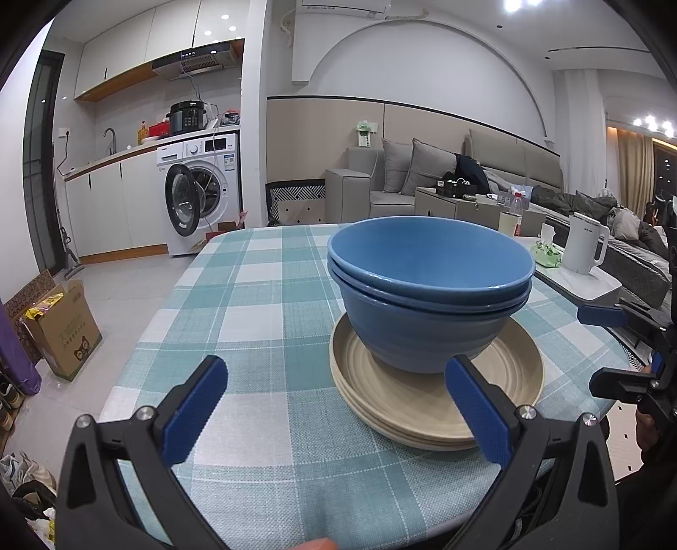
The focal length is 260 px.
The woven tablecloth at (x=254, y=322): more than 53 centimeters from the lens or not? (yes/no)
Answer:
No
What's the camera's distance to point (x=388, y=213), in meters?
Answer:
~1.605 meters
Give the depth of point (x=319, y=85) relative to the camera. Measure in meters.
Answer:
~1.789 meters
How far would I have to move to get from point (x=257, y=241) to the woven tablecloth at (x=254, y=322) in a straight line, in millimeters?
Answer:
~321 millimeters
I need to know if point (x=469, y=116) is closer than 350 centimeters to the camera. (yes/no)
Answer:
Yes
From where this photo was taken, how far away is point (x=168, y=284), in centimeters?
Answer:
~132.6 centimeters
